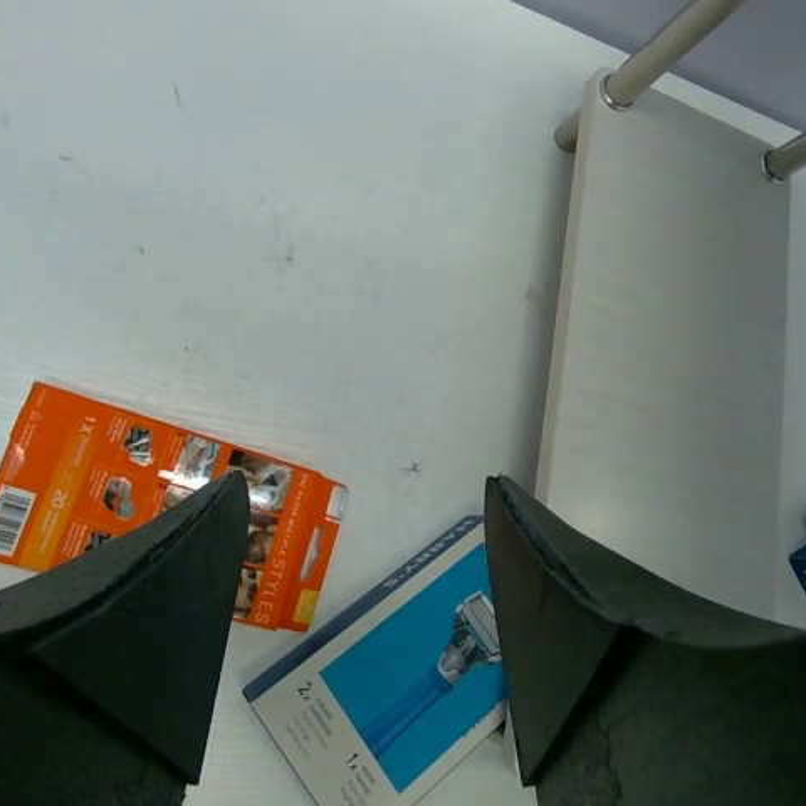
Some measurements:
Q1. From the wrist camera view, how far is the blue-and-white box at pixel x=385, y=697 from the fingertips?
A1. 29.3 cm

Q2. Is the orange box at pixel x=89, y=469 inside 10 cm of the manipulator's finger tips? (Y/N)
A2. N

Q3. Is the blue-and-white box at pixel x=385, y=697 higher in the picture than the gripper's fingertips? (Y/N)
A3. N

